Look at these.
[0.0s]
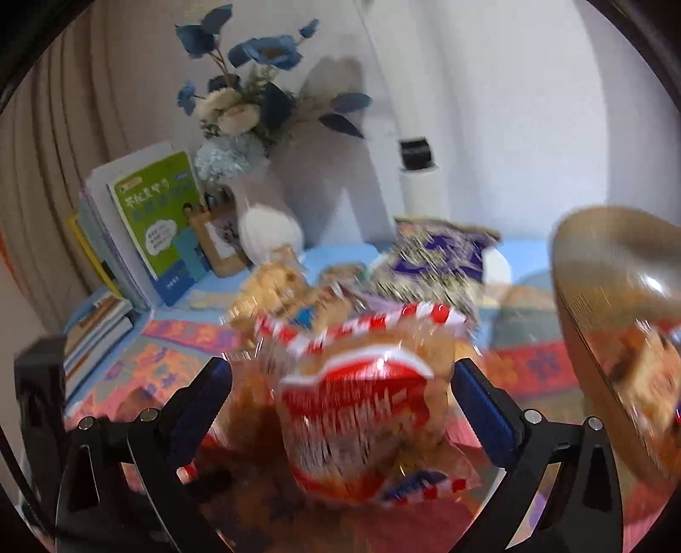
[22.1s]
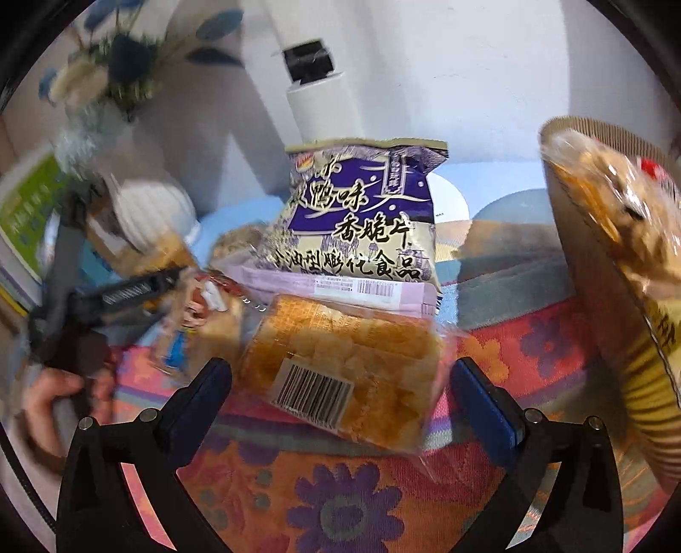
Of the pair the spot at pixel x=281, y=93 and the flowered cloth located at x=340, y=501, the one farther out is the spot at pixel x=281, y=93.
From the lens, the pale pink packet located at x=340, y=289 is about 12 cm away.
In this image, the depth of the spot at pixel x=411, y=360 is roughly 9 cm.
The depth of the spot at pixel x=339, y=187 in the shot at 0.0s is 35 cm.
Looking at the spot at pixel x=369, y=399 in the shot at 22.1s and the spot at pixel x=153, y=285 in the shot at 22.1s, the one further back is the spot at pixel x=153, y=285 in the shot at 22.1s.
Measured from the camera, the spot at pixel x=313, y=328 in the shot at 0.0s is 18 cm away.
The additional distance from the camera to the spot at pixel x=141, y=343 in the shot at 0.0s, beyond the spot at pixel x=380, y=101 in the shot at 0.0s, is 5 cm.
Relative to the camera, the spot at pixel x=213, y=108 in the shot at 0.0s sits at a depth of 23 cm.
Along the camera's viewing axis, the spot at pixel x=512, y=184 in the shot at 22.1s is 19 cm out.
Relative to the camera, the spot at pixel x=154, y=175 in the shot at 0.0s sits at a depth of 35 cm.
